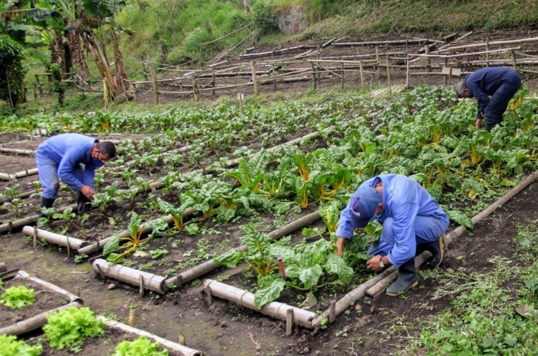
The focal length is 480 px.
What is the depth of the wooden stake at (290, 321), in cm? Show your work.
Opposite edges: (289, 308), (290, 335)
True size ~ 21.7 cm
Size in the image = sqrt((290 - 289)**2 + (335 - 308)**2) = 27 px
Distance from the camera = focal length * true size / size in the image = 480 * 21.7 / 27 = 385.8 cm
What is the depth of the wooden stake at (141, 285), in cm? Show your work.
Opposite edges: (141, 274), (142, 296)
True size ~ 21.7 cm
Size in the image = sqrt((142 - 141)**2 + (296 - 274)**2) = 22 px
Distance from the camera = focal length * true size / size in the image = 480 * 21.7 / 22 = 473.5 cm
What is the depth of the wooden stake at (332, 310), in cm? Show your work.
Opposite edges: (333, 300), (331, 322)
True size ~ 17.7 cm
Size in the image = sqrt((333 - 331)**2 + (322 - 300)**2) = 22 px
Distance from the camera = focal length * true size / size in the image = 480 * 17.7 / 22 = 386.2 cm
